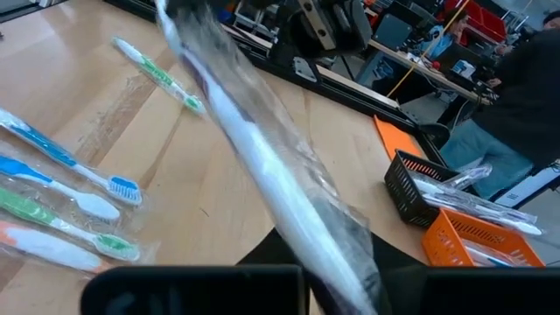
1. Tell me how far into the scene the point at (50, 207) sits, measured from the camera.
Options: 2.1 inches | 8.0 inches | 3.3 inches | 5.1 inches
8.0 inches
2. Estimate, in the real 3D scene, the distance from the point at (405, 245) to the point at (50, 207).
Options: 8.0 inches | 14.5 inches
14.5 inches
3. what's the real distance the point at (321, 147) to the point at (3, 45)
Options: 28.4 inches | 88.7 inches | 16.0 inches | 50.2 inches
16.0 inches
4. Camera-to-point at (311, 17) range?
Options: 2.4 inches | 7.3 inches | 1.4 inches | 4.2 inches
7.3 inches
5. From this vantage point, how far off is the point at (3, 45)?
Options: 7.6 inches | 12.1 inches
12.1 inches
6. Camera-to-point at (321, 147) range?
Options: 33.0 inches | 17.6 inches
17.6 inches
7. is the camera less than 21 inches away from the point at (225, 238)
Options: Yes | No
Yes
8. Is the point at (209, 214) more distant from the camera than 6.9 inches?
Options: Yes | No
Yes
